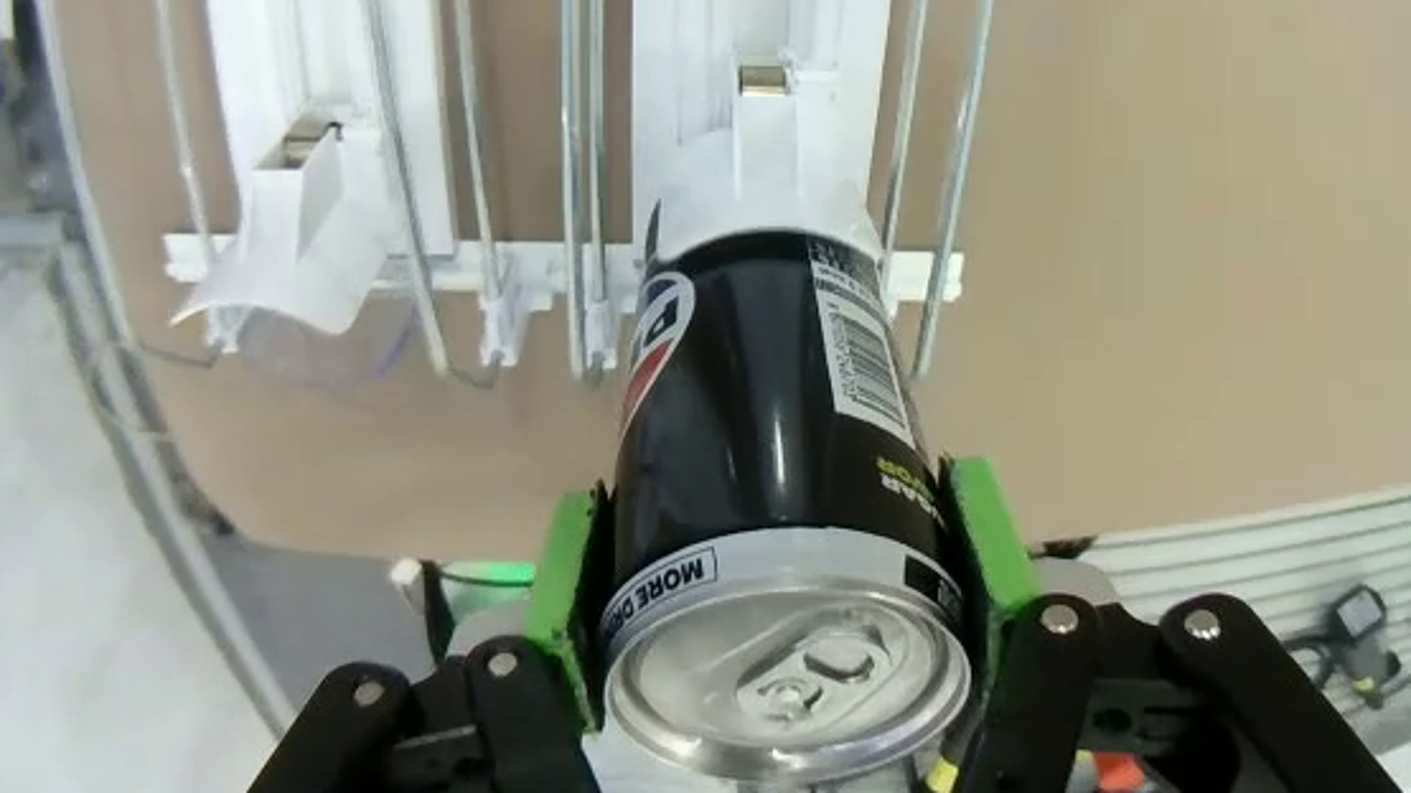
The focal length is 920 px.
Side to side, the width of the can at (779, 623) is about 0.047 metres.
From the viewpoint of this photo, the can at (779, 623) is 0.111 metres away.
